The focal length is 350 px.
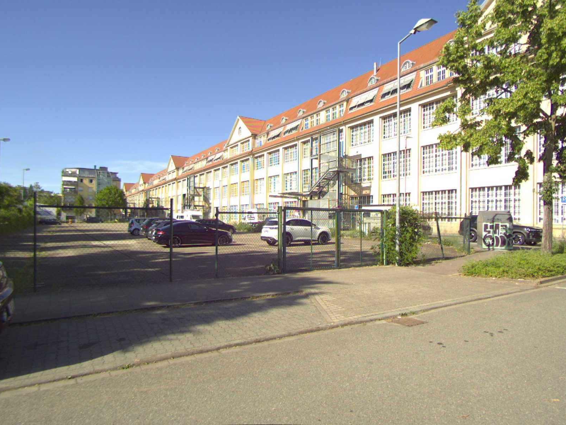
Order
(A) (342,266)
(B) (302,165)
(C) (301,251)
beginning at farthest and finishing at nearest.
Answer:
(B) (302,165)
(C) (301,251)
(A) (342,266)

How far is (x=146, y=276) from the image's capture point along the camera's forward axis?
31.0 feet

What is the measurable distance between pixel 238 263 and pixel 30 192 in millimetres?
6627

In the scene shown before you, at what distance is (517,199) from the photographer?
33.5m

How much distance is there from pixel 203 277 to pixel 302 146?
55712 mm

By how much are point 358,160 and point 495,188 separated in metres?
19.6

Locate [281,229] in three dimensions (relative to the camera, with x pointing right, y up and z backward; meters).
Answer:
(-0.07, -0.44, -9.52)

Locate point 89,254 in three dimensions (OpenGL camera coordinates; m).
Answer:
(-8.70, -1.79, -15.24)

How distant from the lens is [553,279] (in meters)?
9.34

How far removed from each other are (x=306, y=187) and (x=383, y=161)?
16.8 metres

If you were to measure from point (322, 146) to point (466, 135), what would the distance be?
38828mm

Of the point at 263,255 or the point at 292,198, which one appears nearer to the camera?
the point at 263,255

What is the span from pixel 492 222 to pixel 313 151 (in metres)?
45.0

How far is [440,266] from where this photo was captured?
10967mm

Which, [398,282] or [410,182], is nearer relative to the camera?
[398,282]

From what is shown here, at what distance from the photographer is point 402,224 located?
12.1 m

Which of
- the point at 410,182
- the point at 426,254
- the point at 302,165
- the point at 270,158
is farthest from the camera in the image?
the point at 270,158

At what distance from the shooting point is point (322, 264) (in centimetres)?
1150

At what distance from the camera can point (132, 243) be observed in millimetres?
21227

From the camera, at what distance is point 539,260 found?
9850 millimetres

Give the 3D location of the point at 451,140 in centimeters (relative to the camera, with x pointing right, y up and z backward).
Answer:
(561, 232, -1188)

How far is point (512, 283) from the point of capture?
342 inches

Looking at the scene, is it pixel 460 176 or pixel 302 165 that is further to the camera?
pixel 302 165
